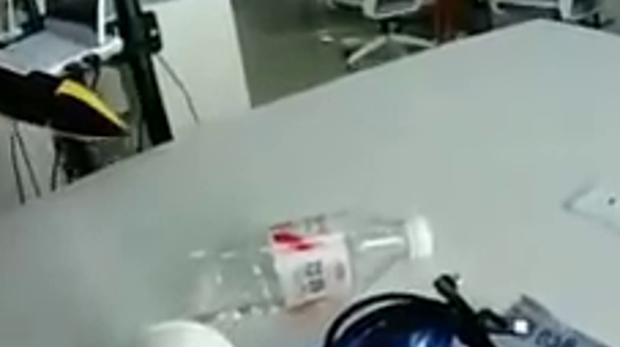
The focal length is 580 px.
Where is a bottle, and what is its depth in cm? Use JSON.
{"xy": [329, 255], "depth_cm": 38.7}
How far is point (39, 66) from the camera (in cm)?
58.2
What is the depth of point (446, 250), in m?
0.452
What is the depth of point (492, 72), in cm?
80.3
